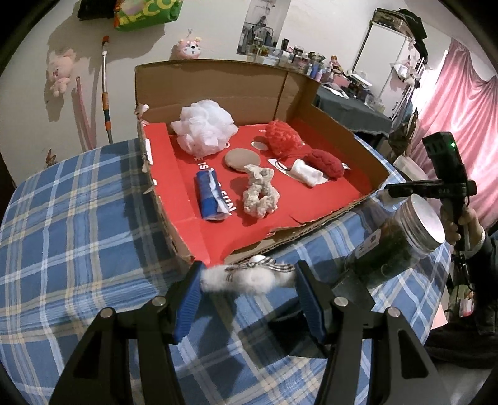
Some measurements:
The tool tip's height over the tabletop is 5.5 centimetres.
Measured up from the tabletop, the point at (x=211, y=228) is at 0.0 centimetres.
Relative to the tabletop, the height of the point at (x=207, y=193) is 1.6 centimetres.
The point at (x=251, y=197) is 2.4 centimetres above the tabletop.
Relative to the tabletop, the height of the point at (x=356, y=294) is 6.2 centimetres.
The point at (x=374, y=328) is 11.4 centimetres above the tabletop.
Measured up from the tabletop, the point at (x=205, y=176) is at 1.6 centimetres.
